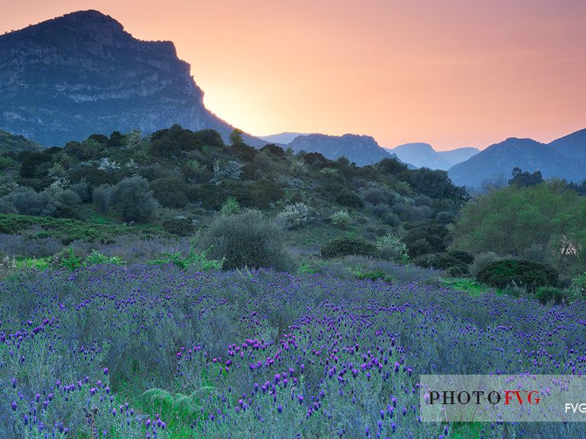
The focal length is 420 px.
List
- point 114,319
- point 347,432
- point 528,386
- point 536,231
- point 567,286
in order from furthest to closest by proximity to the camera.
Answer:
point 536,231
point 567,286
point 114,319
point 528,386
point 347,432

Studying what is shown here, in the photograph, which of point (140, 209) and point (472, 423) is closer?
point (472, 423)

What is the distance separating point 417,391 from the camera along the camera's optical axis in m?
2.78

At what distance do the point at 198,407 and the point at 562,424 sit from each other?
82.7 inches

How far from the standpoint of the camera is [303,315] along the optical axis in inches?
191

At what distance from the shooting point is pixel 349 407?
7.59ft

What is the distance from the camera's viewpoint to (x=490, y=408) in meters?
2.90

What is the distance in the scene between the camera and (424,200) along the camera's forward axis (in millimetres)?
38438

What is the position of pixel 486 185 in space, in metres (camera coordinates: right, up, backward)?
(12.93, 2.31, -28.77)

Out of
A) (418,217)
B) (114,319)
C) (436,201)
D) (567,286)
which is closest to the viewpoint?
(114,319)

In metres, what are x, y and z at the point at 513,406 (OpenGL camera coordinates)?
(1.44, -1.23, -2.82)

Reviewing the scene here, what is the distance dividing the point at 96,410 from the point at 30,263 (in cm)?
869

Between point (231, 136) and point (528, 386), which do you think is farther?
point (231, 136)

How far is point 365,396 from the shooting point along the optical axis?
2.43 metres

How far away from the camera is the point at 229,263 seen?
33.8ft

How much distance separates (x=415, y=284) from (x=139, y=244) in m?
10.1

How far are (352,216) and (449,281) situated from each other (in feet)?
63.7

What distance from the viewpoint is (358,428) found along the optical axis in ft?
7.15

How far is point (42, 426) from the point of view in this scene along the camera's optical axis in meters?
2.10

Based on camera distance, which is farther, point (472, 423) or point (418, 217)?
point (418, 217)

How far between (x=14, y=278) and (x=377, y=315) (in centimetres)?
528

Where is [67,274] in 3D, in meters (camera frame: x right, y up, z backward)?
(-3.76, -0.91, -6.88)

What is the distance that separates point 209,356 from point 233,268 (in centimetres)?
656
